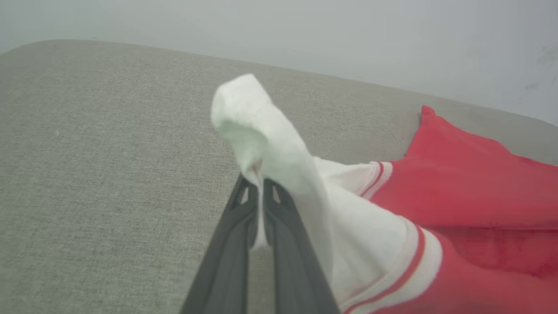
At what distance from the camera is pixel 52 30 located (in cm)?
51.3

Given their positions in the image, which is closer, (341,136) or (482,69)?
(341,136)

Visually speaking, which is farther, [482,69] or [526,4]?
[482,69]

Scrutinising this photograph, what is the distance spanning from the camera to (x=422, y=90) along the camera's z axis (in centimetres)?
66.3

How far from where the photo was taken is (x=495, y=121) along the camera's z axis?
0.428m

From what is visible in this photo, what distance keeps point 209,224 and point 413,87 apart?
25.95 inches

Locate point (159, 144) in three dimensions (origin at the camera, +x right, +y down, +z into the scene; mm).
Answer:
(-109, -11, 223)

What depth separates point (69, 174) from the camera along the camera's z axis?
0.185 m

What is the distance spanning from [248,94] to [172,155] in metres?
0.167

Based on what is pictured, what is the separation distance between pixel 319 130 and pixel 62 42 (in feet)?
1.374

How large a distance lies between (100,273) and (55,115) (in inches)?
6.89

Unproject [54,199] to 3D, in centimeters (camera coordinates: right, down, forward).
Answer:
(-16.0, 3.1, 16.9)

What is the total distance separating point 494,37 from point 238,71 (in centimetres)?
61.9

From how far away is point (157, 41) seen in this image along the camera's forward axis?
1.786 ft

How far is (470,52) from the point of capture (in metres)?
0.599

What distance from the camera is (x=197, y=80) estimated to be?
32.3cm

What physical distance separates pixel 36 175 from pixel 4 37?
62.8 centimetres

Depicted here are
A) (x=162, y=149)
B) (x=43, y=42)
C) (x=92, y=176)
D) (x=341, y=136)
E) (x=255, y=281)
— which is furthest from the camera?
(x=43, y=42)

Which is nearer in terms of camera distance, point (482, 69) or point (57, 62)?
point (57, 62)

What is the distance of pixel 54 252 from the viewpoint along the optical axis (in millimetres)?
147

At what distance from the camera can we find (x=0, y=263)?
137 millimetres

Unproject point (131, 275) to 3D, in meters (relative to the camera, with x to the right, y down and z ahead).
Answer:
(-0.090, 0.073, 0.149)

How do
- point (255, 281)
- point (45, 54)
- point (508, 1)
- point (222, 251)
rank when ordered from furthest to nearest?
1. point (508, 1)
2. point (45, 54)
3. point (255, 281)
4. point (222, 251)
